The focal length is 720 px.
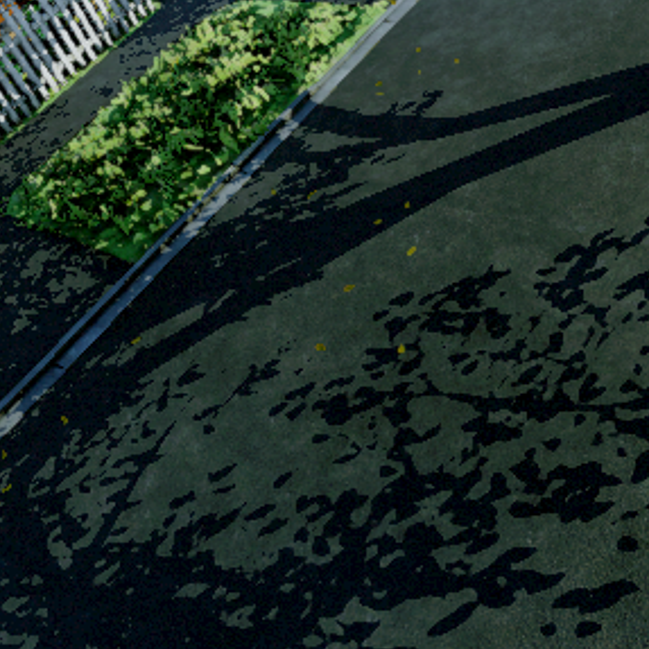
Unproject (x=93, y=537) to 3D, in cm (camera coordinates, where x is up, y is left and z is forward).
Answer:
(-156, 167, 514)

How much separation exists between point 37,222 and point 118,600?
16.7ft

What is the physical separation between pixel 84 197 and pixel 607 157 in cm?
556

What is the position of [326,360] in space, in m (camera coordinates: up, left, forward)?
(-0.30, -0.02, 5.53)

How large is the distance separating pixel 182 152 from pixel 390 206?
3030 mm

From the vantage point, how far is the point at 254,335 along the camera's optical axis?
19.7 ft

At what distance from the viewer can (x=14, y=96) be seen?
1023 cm

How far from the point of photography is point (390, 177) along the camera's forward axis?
269 inches

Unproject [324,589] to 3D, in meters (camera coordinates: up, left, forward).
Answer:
(-1.61, 0.00, 4.25)

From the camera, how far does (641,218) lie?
5.43m

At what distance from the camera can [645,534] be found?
384 centimetres

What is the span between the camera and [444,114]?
23.7 ft

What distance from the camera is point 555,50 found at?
730 cm

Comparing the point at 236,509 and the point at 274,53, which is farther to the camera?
the point at 274,53

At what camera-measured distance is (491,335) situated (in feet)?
16.9

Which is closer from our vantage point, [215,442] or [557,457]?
[557,457]

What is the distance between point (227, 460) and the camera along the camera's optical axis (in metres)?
5.20

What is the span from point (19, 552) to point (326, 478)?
2.43 meters

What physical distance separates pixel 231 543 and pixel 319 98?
538 centimetres

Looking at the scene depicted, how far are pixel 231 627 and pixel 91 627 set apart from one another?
1037 millimetres

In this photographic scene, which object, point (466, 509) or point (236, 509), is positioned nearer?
point (466, 509)

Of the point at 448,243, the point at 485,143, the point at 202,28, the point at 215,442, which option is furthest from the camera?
the point at 202,28

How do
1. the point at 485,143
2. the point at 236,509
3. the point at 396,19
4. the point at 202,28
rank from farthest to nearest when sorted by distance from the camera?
the point at 202,28 → the point at 396,19 → the point at 485,143 → the point at 236,509
